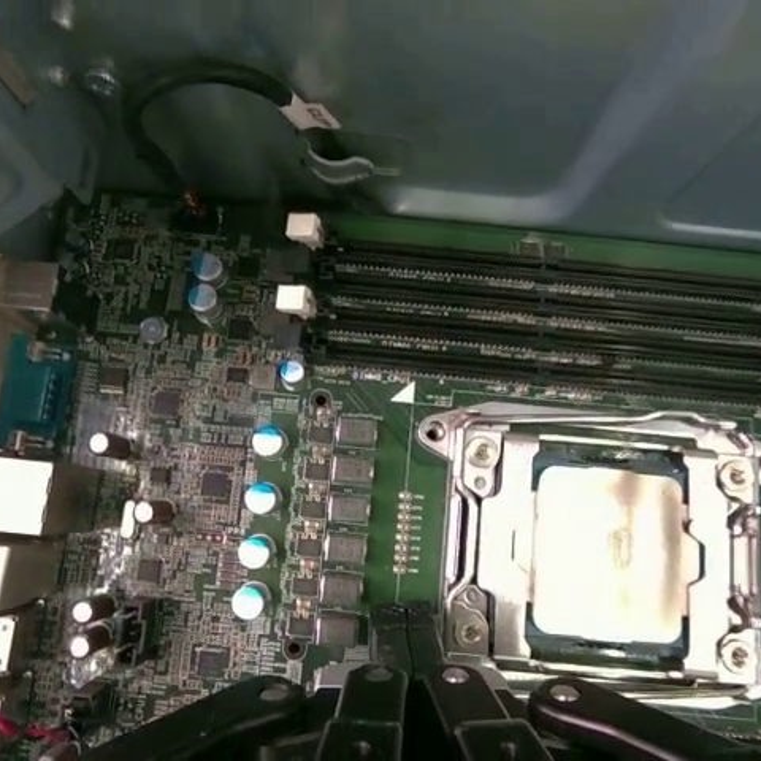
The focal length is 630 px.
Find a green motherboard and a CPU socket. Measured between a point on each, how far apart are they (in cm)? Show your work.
Green motherboard: at (189, 392), depth ≈ 17.6 cm
CPU socket: at (601, 547), depth ≈ 16.2 cm
Offset across the image ≈ 11.7 cm
Depth offset = 17.6 - 16.2 = 1.4 cm
Distance = √(offset across the image² + depth offset²) = √(11.7² + 1.4²) = 11.8 cm
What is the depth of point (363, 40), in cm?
12.3
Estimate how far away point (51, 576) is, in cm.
16.1
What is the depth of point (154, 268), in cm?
18.2
